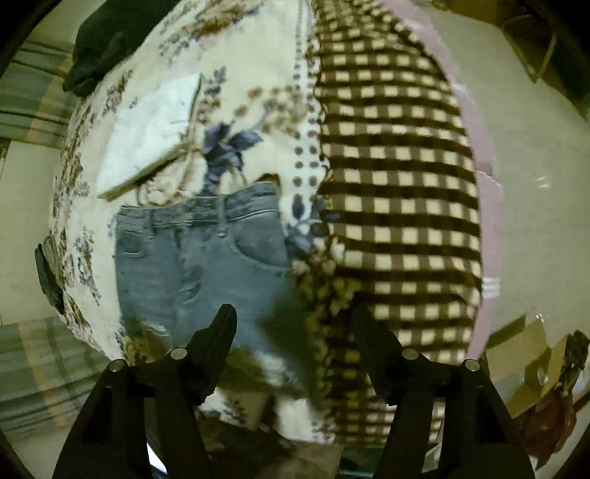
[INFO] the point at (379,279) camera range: 22 centimetres
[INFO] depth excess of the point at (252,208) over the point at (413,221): 6 centimetres
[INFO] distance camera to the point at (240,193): 27 centimetres
